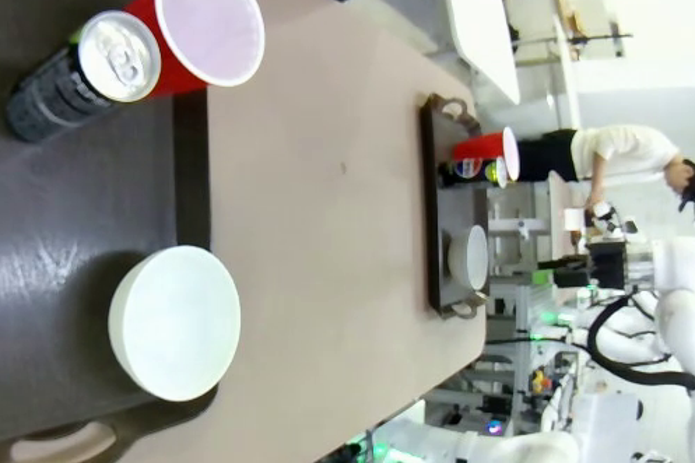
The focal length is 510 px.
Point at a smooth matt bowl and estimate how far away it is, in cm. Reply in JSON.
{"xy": [174, 322], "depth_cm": 37.0}
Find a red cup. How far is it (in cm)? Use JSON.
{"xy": [202, 14], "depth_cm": 31.4}
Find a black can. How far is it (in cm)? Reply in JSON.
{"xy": [105, 70], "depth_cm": 23.7}
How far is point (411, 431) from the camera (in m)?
1.029
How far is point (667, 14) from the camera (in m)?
2.461
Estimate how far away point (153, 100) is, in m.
0.391
